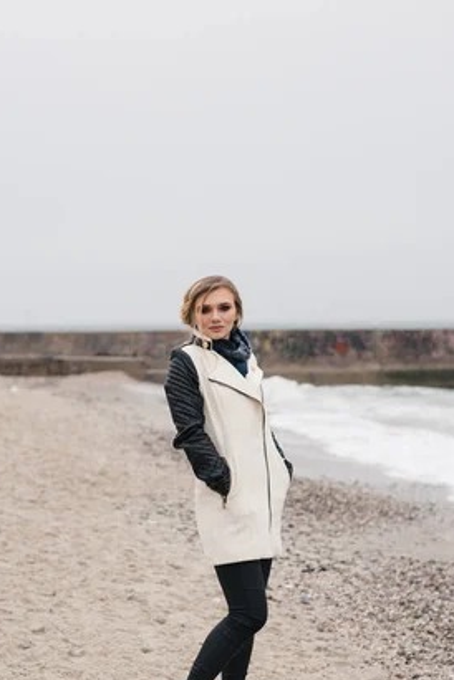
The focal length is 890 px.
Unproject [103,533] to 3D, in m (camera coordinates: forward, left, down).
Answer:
(6.79, 0.94, 1.48)

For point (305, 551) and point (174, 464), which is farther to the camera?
point (174, 464)

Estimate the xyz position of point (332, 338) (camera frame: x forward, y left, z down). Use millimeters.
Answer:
(27274, -3206, -44)

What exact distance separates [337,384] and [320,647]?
21.9m

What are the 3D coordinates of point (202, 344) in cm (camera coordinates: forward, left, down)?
(305, 8, 2)

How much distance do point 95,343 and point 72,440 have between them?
17370 mm

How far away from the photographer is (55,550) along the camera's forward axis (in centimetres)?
614

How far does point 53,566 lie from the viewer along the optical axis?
5.73 meters

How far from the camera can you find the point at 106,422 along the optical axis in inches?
554

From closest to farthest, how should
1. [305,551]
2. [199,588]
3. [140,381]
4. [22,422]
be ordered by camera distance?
[199,588] → [305,551] → [22,422] → [140,381]

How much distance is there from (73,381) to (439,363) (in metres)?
10.9

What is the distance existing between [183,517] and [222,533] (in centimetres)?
484

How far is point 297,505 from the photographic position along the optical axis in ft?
27.8

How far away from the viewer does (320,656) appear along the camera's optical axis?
14.9 ft

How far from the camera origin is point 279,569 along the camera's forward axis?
20.4 feet

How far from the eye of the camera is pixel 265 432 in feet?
10.1

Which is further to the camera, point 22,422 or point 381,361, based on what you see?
point 381,361

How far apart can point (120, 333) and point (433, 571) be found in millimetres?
21932

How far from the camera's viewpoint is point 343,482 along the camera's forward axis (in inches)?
393

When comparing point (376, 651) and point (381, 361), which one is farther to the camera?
point (381, 361)

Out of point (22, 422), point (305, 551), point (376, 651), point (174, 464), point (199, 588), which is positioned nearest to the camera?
point (376, 651)

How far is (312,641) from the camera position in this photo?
4778 millimetres

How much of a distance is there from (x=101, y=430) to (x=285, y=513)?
5310mm
